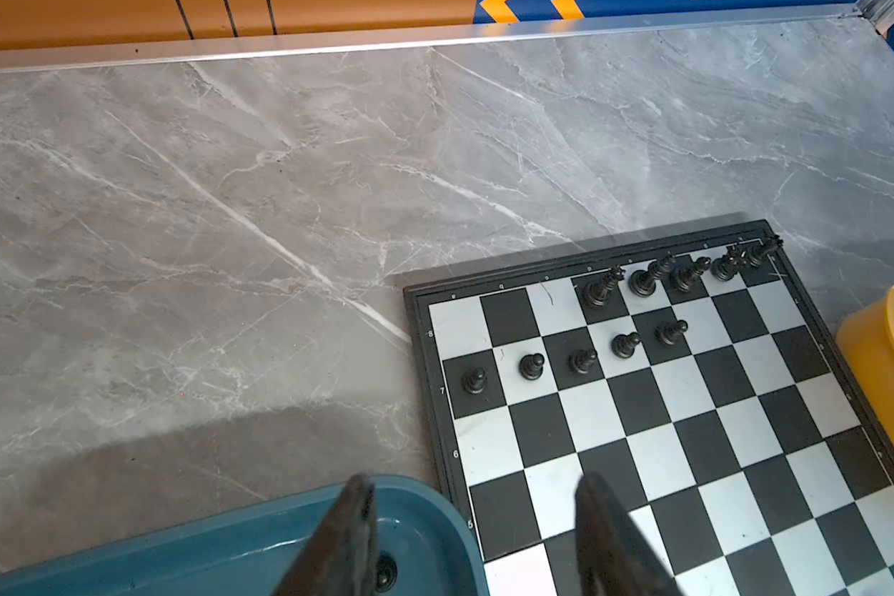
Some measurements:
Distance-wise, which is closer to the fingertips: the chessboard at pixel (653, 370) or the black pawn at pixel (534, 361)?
The black pawn
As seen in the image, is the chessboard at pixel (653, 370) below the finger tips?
No
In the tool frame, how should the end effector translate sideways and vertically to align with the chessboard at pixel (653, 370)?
Right 12.6 cm, down 14.6 cm
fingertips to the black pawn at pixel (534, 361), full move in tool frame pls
Right 3.9 cm, down 12.0 cm, forward 17.5 cm
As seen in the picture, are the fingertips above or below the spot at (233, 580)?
Above
